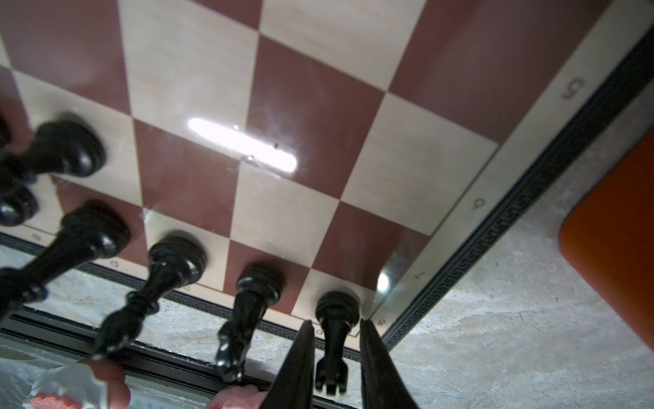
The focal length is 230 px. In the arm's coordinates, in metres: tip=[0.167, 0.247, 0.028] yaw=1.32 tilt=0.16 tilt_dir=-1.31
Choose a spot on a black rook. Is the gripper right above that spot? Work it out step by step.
Black rook: pixel (334, 353)
Spot straight below the gripper: (335, 317)
Gap right in the image ~ 0.002 m
Gap up in the image ~ 0.010 m, ignoring height (the point only appears below the landing spot because of the viewpoint)
Image right, in the arm's axes = (cos(yaw), sin(yaw)) = (cos(1.32), sin(1.32)) = (0.248, 0.969)
Image up, in the arm's axes = (-sin(yaw), cos(yaw)) = (-0.969, 0.248)
Move = gap right * image right + gap up * image up = 0.002 * (0.248, 0.969) + 0.010 * (-0.969, 0.248) = (-0.009, 0.004) m
Target = tip + move = (0.167, 0.247) + (-0.009, 0.004) = (0.158, 0.251) m
Distance to move = sqrt((-0.009)**2 + 0.004**2) = 0.010 m
Lined up (within 0.02 m)? 0.010 < 0.02, so yes
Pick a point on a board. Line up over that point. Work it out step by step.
Board: pixel (283, 89)
Spot straight below the gripper: (335, 317)
Gap right in the image ~ -0.012 m
Gap up in the image ~ 0.085 m
Image right, in the arm's axes = (cos(yaw), sin(yaw)) = (cos(1.32), sin(1.32)) = (0.248, 0.969)
Image up, in the arm's axes = (-sin(yaw), cos(yaw)) = (-0.969, 0.248)
Move = gap right * image right + gap up * image up = -0.012 * (0.248, 0.969) + 0.085 * (-0.969, 0.248) = (-0.085, 0.009) m
Target = tip + move = (0.167, 0.247) + (-0.085, 0.009) = (0.082, 0.256) m
Distance to move = sqrt((-0.085)**2 + 0.009**2) = 0.085 m
Lined up before the move (within 0.02 m)? 0.085 >= 0.02, so no
